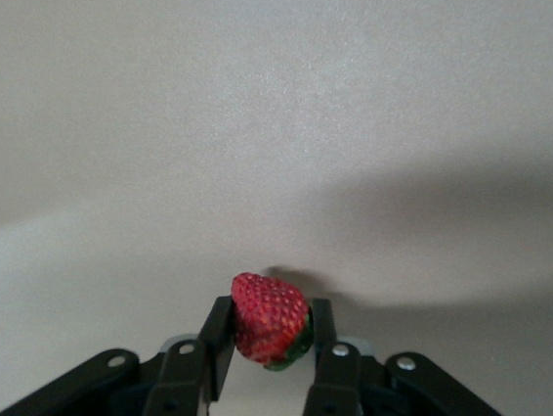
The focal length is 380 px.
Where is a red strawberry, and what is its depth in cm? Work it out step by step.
Location: (273, 320)
Edge pixels: (269, 277), (276, 369)
Span in pixels = sqrt((276 - 269)^2 + (369 - 277)^2) = 92 px
True span: about 3.3 cm
Depth = focal length * true span / span in pixels = 380 * 3.3 / 92 = 13.6 cm
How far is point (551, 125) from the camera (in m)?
0.135
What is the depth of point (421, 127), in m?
0.149
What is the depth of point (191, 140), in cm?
17.8
